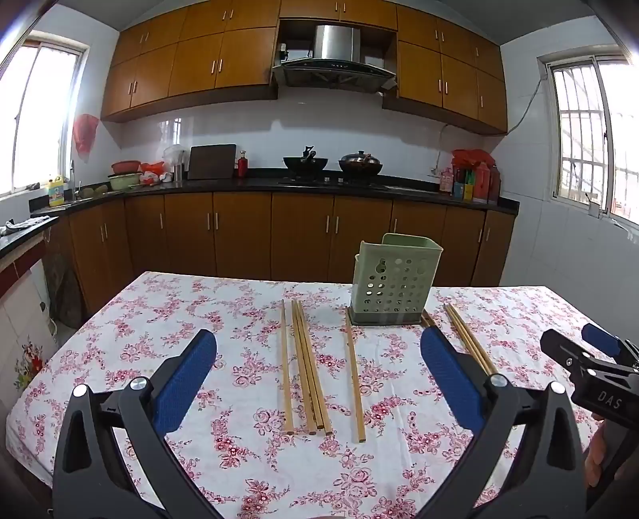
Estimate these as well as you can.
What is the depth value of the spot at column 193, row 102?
1.57 metres
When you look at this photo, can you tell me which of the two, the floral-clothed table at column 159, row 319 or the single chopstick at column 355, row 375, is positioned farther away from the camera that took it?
The floral-clothed table
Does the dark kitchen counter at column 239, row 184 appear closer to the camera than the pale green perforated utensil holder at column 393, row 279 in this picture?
No
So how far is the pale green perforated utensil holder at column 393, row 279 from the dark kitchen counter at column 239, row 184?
1.43 metres
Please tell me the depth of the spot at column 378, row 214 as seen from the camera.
1.54 metres
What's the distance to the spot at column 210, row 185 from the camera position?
1.50 metres
